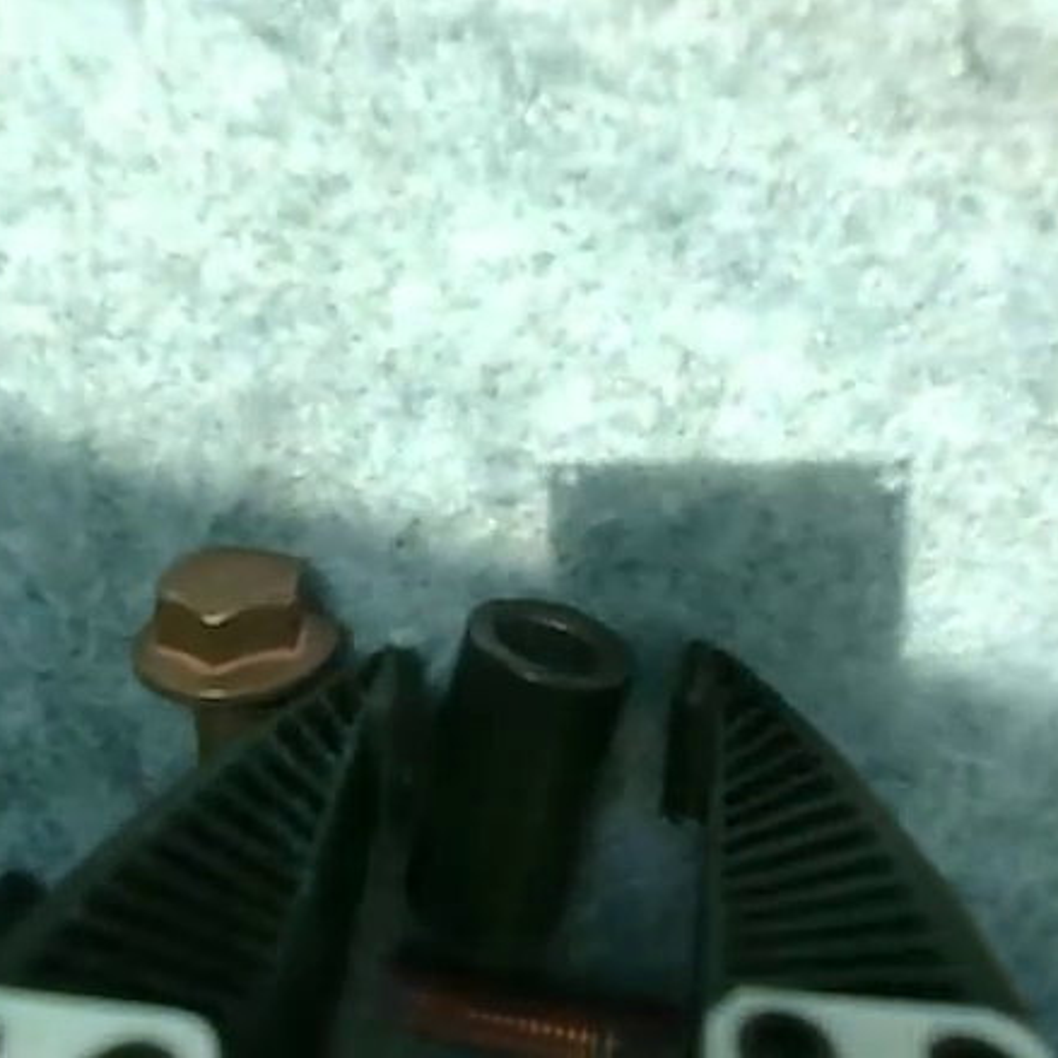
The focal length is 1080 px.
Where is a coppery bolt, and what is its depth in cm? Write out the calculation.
Pixel: (237, 637)
Endpoints: (153, 688), (303, 578)
Size in pixels = √((303 − 153)² + (688 − 578)²) = 186 px
True size ≈ 1.8 cm
Depth = focal length × true size / size in pixels = 1080 × 1.8 / 186 = 10.5 cm
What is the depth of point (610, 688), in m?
0.11
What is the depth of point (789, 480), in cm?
11.4
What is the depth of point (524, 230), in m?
0.11
